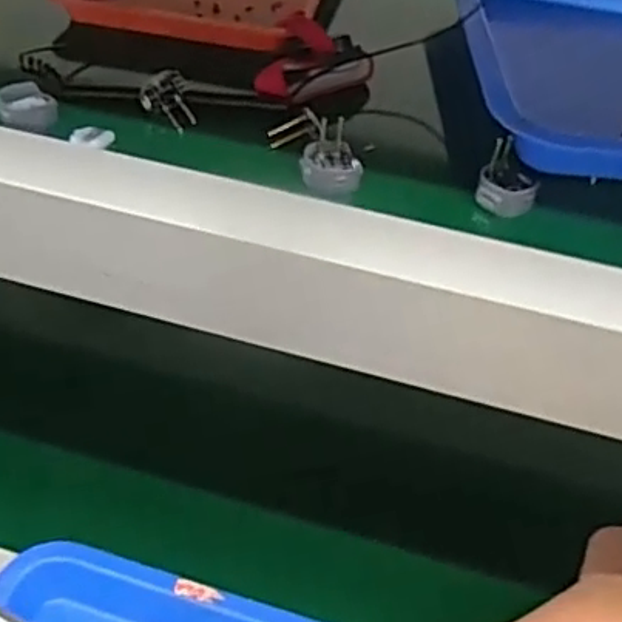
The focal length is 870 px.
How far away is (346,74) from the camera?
0.469 meters

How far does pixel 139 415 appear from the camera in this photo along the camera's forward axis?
0.802 m

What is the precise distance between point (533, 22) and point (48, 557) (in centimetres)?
46.3

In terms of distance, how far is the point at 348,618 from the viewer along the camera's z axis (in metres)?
0.578

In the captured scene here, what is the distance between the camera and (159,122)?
1.422ft

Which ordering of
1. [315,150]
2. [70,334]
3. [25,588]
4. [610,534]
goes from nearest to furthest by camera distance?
1. [315,150]
2. [25,588]
3. [610,534]
4. [70,334]

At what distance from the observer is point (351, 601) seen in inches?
22.88

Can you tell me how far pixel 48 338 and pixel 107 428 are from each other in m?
0.097

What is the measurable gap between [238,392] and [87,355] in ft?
0.478

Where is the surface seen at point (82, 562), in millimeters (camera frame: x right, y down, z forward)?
(-138, 152, 530)

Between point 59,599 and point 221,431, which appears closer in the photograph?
point 59,599

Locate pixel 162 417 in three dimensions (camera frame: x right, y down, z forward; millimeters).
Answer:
(-138, 99, 809)

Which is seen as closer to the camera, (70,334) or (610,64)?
(610,64)

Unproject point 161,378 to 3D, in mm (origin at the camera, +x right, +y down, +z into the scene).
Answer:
(-139, 63, 808)

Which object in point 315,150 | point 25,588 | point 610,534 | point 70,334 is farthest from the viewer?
point 70,334

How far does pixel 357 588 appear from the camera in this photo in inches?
23.04

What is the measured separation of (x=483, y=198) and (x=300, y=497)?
20.09 inches

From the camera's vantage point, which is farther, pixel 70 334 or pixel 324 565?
pixel 70 334

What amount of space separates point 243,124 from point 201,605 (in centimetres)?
28.7

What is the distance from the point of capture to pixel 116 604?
0.529 meters

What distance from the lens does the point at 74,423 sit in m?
0.779

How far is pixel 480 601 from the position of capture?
60.0 cm

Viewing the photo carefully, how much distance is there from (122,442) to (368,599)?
30.6 centimetres
